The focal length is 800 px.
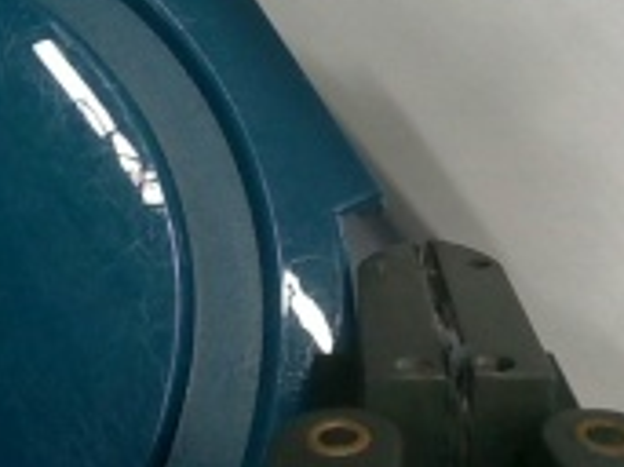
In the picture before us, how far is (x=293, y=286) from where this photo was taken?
109 millimetres

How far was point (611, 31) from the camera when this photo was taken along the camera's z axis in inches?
7.43

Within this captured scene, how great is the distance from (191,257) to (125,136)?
2.2cm

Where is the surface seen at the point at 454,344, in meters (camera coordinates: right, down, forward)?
(0.016, 0.012, 0.087)

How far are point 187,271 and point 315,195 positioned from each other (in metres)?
0.021

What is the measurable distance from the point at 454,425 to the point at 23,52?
87 millimetres

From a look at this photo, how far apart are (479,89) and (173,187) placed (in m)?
0.088

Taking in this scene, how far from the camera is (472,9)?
0.611 ft

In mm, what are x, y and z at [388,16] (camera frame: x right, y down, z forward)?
(18, -50, 183)

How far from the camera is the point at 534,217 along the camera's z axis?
6.66 inches

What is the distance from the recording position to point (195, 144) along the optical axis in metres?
0.121

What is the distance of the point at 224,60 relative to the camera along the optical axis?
0.412 feet

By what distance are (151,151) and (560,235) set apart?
92 mm

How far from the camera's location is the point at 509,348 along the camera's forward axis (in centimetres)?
8.4

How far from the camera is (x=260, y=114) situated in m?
0.122

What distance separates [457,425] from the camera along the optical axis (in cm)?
7.9

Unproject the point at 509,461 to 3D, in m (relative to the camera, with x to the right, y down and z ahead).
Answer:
(0.020, 0.023, 0.077)
